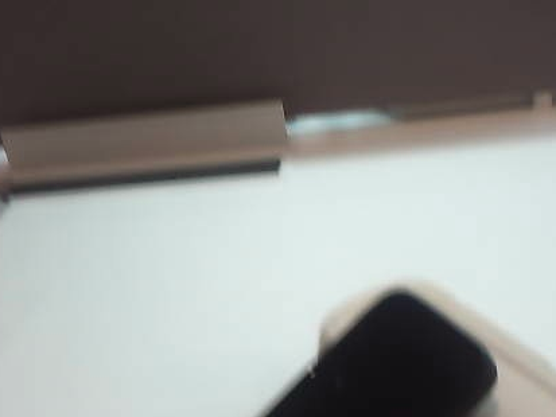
[request] I need the actual distance from the spot at column 54, row 237 to the spot at column 136, row 167, not the on-screen one. I need it in metres.
[reply] I get 0.185 meters.
[request] Based on this photo, what's the distance between the spot at column 276, row 20 and the spot at column 346, row 342, in metres?
[reply] I'd say 0.526 meters.
[request] Report the depth value at the spot at column 136, row 167. I need it in metres.
[reply] Around 0.795 meters.
[request] Distance between the spot at column 366, row 175 and the spot at column 474, row 375 please
I need it in metres.
[reply] About 0.412 meters.
